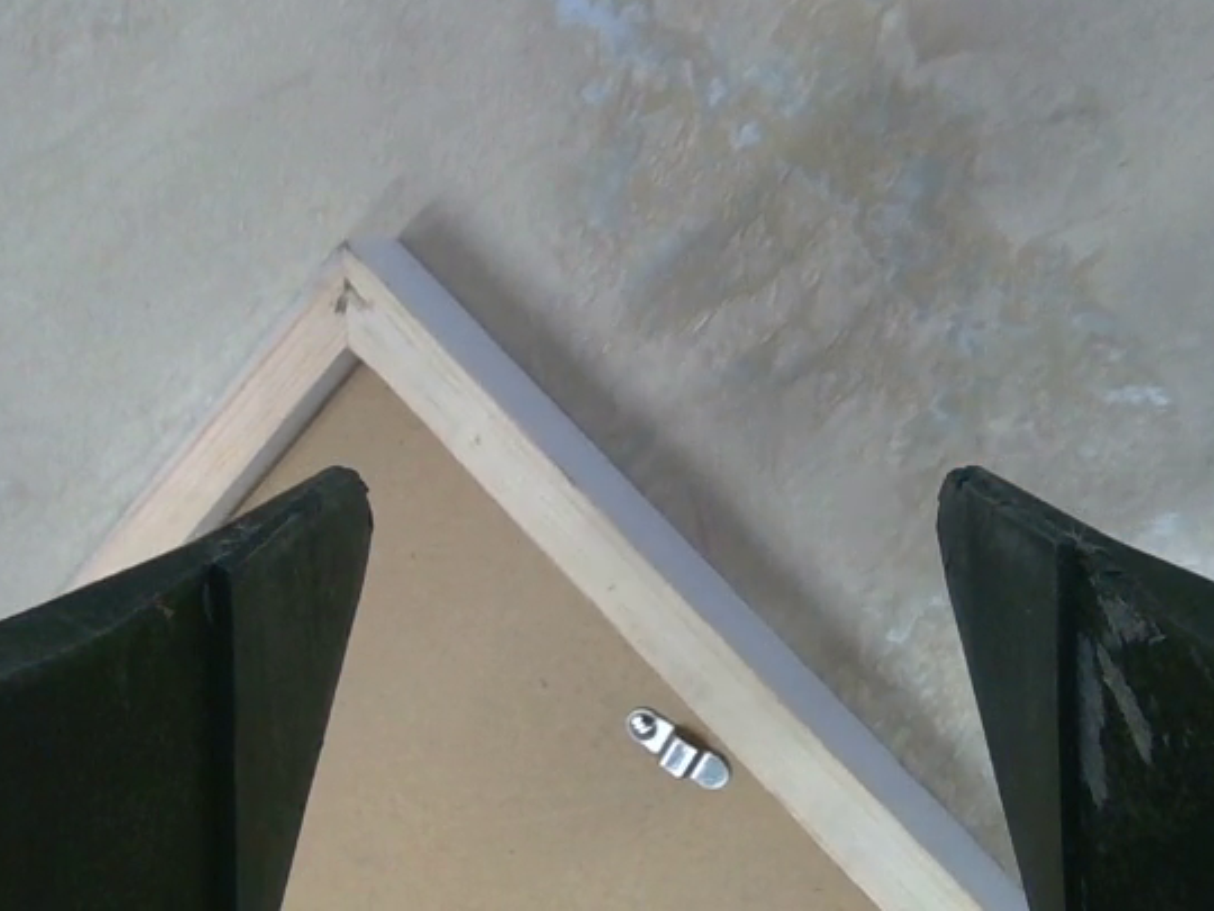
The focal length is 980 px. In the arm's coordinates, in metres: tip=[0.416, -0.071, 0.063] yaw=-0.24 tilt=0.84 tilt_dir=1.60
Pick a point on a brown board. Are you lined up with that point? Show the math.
Brown board: at (488, 804)
Spot straight below the gripper: (727, 440)
Error right in the image: about -0.055 m
Error up in the image: about -0.086 m
Image right, in the arm's axes = (cos(yaw), sin(yaw)) = (cos(-0.24), sin(-0.24)) = (0.971, -0.238)
Image up, in the arm's axes = (-sin(yaw), cos(yaw)) = (0.238, 0.971)
Move = error right * image right + error up * image up = -0.055 * (0.971, -0.238) + (-0.086) * (0.238, 0.971) = (-0.074, -0.070) m
Target = tip + move = (0.416, -0.071) + (-0.074, -0.070) = (0.342, -0.141) m
Length of the move = sqrt((-0.074)^2 + (-0.070)^2) = 0.102 m
Lined up (within 0.02 m)? 0.102 >= 0.02, so no
